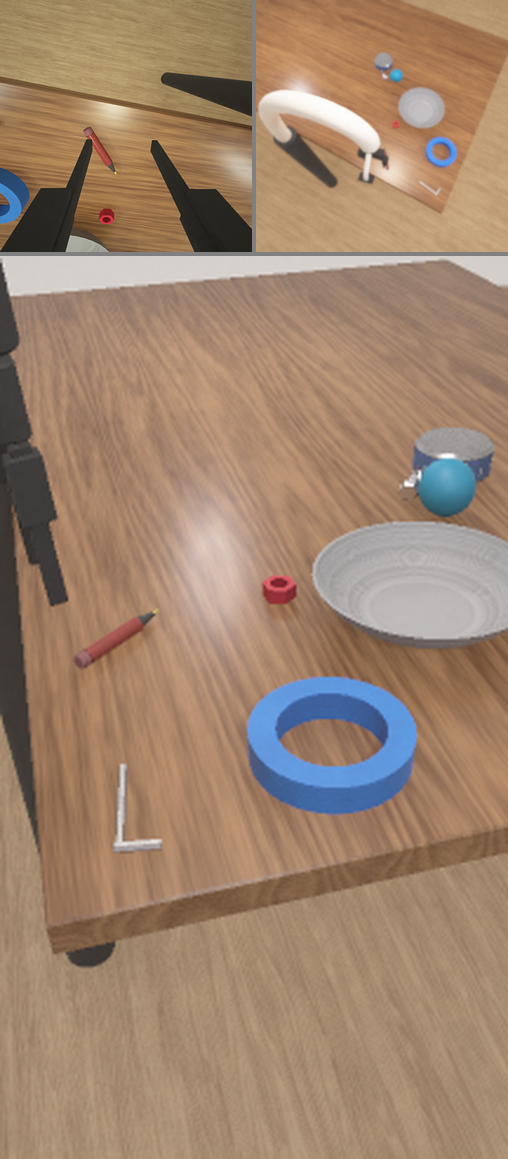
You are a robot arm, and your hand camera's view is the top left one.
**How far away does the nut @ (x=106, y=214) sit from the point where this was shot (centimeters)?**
25.8 cm

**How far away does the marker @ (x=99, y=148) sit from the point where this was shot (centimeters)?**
19.8 cm

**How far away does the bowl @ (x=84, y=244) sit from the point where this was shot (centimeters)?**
30.6 cm

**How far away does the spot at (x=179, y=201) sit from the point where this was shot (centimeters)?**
8.7 cm

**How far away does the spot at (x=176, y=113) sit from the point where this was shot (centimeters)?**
20.9 cm

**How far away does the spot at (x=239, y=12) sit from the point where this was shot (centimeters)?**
95.1 cm

